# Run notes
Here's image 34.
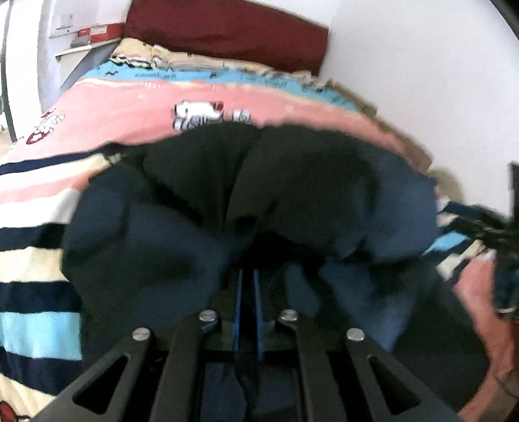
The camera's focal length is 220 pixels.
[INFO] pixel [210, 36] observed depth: 40.7 inches
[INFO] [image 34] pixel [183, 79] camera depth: 28.9 inches
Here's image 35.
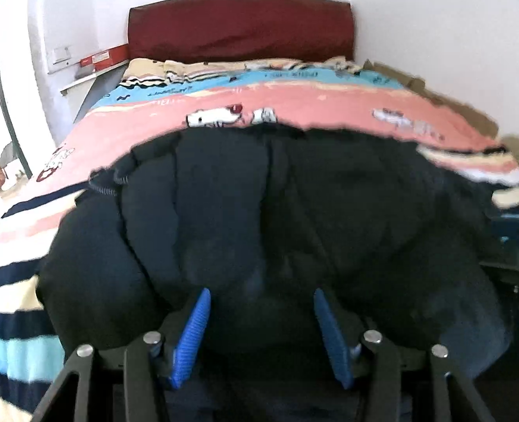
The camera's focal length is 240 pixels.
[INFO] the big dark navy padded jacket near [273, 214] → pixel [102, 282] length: 4.4 inches
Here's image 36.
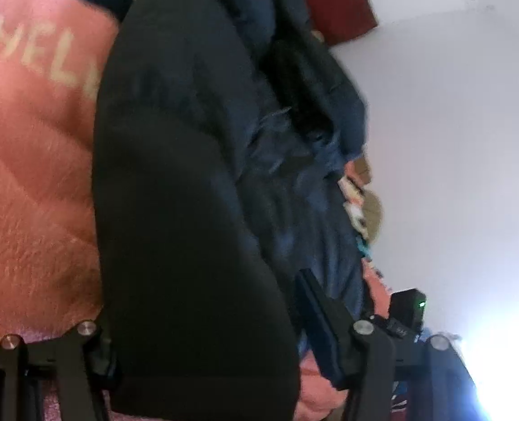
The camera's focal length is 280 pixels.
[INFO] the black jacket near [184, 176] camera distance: 3.5 inches
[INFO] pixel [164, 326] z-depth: 2.9 inches
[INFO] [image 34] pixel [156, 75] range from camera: 28.2 inches
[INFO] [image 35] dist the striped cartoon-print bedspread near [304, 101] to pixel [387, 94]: 18.6 inches
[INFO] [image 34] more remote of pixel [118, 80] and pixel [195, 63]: Pixel [195, 63]
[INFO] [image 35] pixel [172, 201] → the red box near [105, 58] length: 55.7 inches
